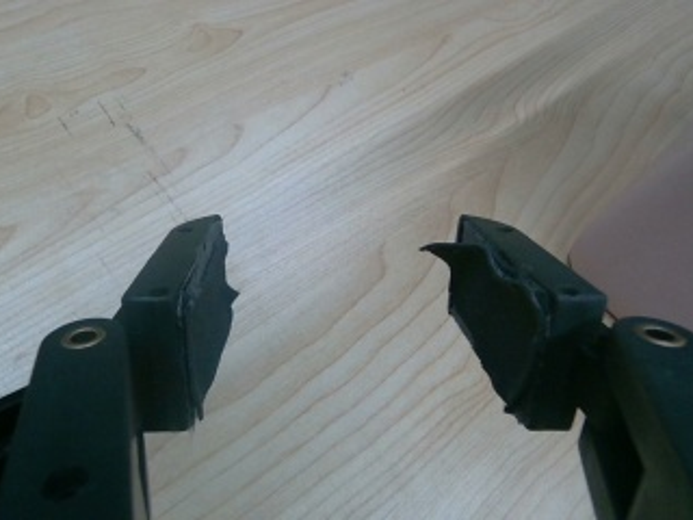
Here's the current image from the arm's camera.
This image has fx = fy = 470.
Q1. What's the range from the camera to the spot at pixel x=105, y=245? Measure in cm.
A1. 19.0 cm.

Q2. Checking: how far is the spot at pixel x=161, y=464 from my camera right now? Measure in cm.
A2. 15.9 cm.

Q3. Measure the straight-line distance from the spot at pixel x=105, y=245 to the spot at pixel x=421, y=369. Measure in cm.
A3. 14.4 cm.

